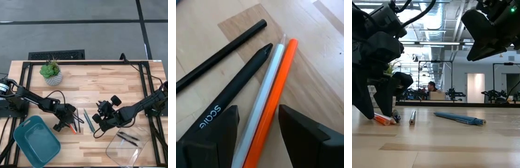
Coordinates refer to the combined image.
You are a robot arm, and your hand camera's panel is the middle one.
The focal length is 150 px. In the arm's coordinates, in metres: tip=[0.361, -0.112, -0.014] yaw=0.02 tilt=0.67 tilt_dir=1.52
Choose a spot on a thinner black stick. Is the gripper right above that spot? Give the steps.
Thinner black stick: pixel (186, 79)
Going straight down, the gripper lands at: (256, 111)
Error right in the image ≈ -0.050 m
Error up in the image ≈ 0.020 m
Image right, in the arm's axes = (cos(yaw), sin(yaw)) = (cos(0.02), sin(0.02)) = (1.000, 0.020)
Image up, in the arm's axes = (-sin(yaw), cos(yaw)) = (-0.020, 1.000)
Move = error right × image right + error up × image up = -0.050 × (1.000, 0.020) + 0.020 × (-0.020, 1.000) = (-0.050, 0.019) m
New position = tip + move = (0.361, -0.112) + (-0.050, 0.019) = (0.311, -0.093) m
Length of the move = √((-0.050)² + 0.019²) = 0.053 m
Lined up (within 0.02 m)? 0.053 ≥ 0.02, so no
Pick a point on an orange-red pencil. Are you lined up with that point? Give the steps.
Orange-red pencil: pixel (271, 101)
Going straight down, the gripper lands at: (256, 111)
Error right in the image ≈ 0.009 m
Error up in the image ≈ 0.006 m
Image right, in the arm's axes = (cos(yaw), sin(yaw)) = (cos(0.02), sin(0.02)) = (1.000, 0.020)
Image up, in the arm's axes = (-sin(yaw), cos(yaw)) = (-0.020, 1.000)
Move = error right × image right + error up × image up = 0.009 × (1.000, 0.020) + 0.006 × (-0.020, 1.000) = (0.009, 0.006) m
New position = tip + move = (0.361, -0.112) + (0.009, 0.006) = (0.370, -0.106) m
Length of the move = √(0.009² + 0.006²) = 0.011 m
Lined up (within 0.02 m)? 0.011 < 0.02, so yes
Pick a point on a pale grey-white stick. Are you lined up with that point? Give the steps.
Pale grey-white stick: pixel (262, 101)
Going straight down, the gripper lands at: (256, 111)
Error right in the image ≈ 0.003 m
Error up in the image ≈ 0.006 m
Image right, in the arm's axes = (cos(yaw), sin(yaw)) = (cos(0.02), sin(0.02)) = (1.000, 0.020)
Image up, in the arm's axes = (-sin(yaw), cos(yaw)) = (-0.020, 1.000)
Move = error right × image right + error up × image up = 0.003 × (1.000, 0.020) + 0.006 × (-0.020, 1.000) = (0.003, 0.006) m
New position = tip + move = (0.361, -0.112) + (0.003, 0.006) = (0.364, -0.106) m
Length of the move = √(0.003² + 0.006²) = 0.007 m
Lined up (within 0.02 m)? 0.007 < 0.02, so yes
